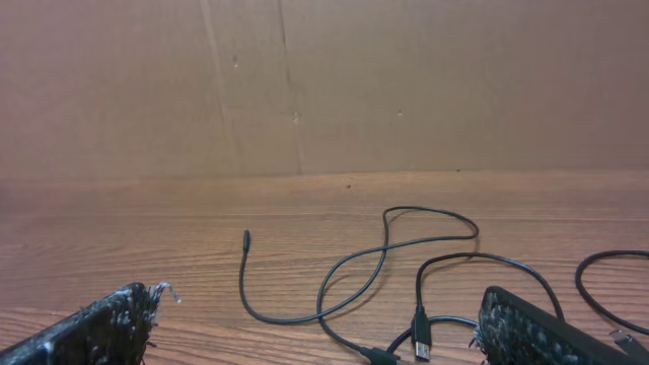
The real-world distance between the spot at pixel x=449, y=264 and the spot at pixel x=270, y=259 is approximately 21.8cm.
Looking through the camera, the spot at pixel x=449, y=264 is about 37.8cm away.
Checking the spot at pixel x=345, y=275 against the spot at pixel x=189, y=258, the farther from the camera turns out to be the spot at pixel x=189, y=258.
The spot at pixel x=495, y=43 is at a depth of 51.2cm.
